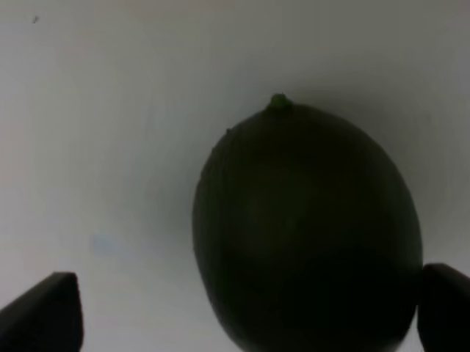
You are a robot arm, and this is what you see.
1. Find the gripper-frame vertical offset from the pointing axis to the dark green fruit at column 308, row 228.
1.0 inches up in the wrist view.
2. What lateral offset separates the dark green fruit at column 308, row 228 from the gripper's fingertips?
For the dark green fruit at column 308, row 228: 0.5 inches right.
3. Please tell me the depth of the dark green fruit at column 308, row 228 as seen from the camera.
Its depth is about 3.9 inches.
